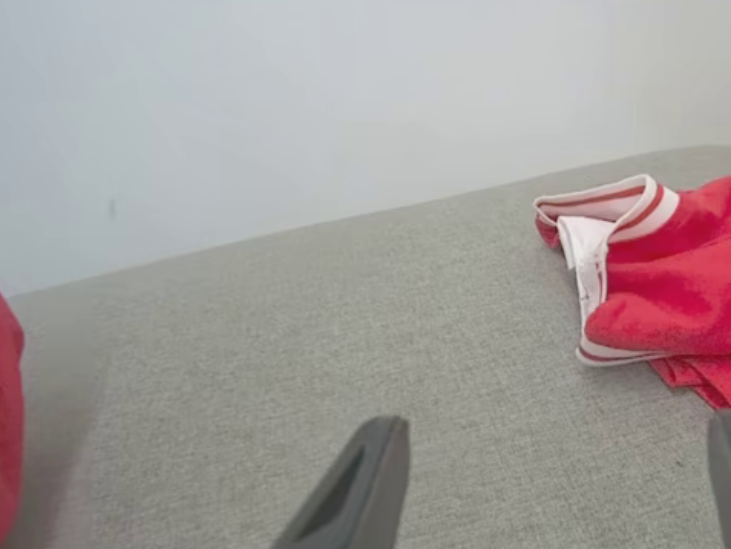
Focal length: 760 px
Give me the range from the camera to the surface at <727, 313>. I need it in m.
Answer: 0.25
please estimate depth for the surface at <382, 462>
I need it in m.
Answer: 0.10
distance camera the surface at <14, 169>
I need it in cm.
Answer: 70
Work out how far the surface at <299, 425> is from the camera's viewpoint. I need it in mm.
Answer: 301
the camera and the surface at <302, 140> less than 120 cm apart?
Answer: yes
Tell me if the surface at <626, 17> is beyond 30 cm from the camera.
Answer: yes
